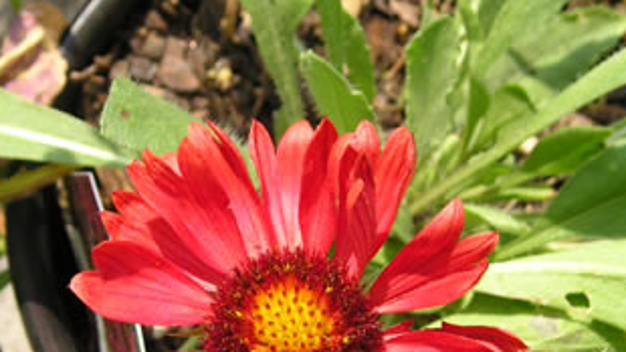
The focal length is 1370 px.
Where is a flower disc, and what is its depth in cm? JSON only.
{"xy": [293, 336], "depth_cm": 24.0}
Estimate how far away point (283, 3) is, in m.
0.291
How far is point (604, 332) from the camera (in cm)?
26.0
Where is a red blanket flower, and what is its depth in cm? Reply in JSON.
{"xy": [287, 340], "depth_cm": 24.0}
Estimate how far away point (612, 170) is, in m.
0.265
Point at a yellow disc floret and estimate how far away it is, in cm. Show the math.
Location: (289, 320)
Edge pixels: (251, 320), (334, 318)
Span in the image = √((334 - 251)² + (320 - 318)²) = 83 px
Actual span ≈ 1.5 cm
Distance from the camera = focal length · actual span / span in the image = 1370 · 1.5 / 83 = 24.8 cm
